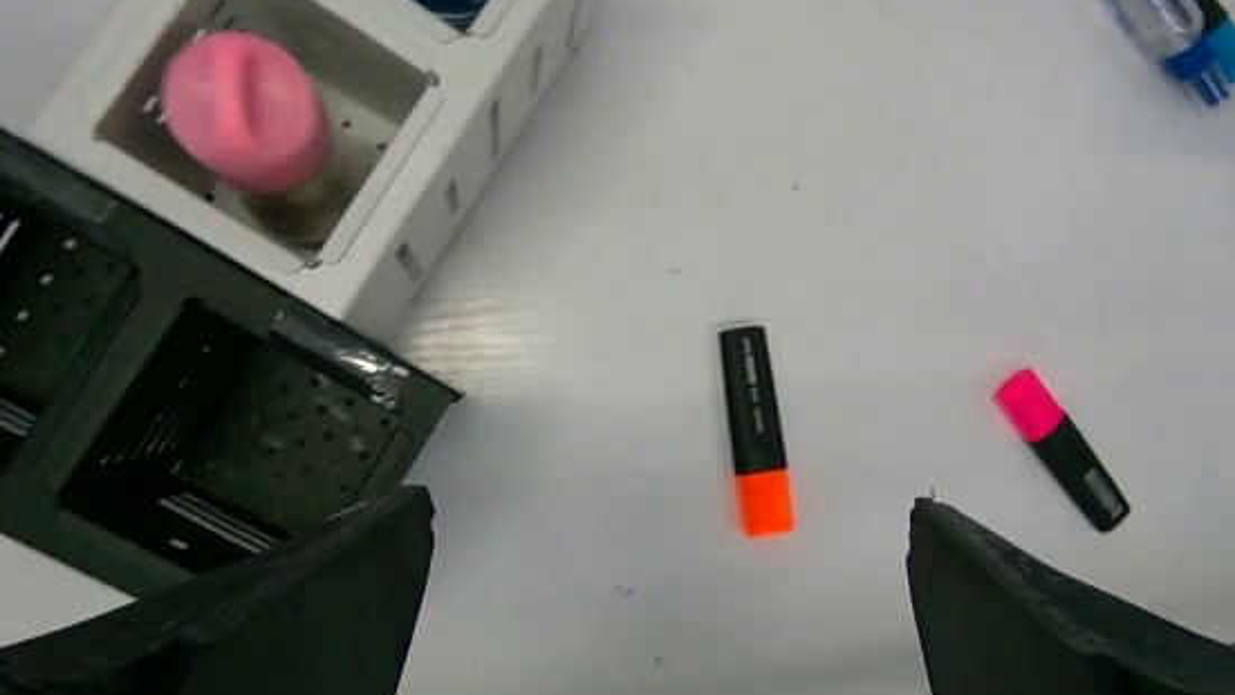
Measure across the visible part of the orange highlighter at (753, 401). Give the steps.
True span ≈ 10.4 cm
Edges: (746, 326), (767, 533)
Span in the image = √((767 - 746)² + (533 - 326)²) = 208 px
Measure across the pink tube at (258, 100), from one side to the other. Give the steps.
True span ≈ 4.2 cm
Edges: (205, 167), (293, 57)
Span in the image = √((293 - 205)² + (167 - 57)²) = 141 px
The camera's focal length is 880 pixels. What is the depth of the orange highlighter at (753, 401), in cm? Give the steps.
Depth = focal length × true span / span in the image = 880 × 10.4 / 208 = 44.0 cm
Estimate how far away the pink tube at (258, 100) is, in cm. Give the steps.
Depth = focal length × true span / span in the image = 880 × 4.2 / 141 = 26.2 cm
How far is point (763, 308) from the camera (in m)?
0.452
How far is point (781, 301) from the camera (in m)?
0.454
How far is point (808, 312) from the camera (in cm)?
45.7
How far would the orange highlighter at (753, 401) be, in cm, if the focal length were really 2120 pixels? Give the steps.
Depth = focal length × true span / span in the image = 2120 × 10.4 / 208 = 106.0 cm
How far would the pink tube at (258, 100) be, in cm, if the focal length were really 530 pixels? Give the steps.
Depth = focal length × true span / span in the image = 530 × 4.2 / 141 = 15.8 cm
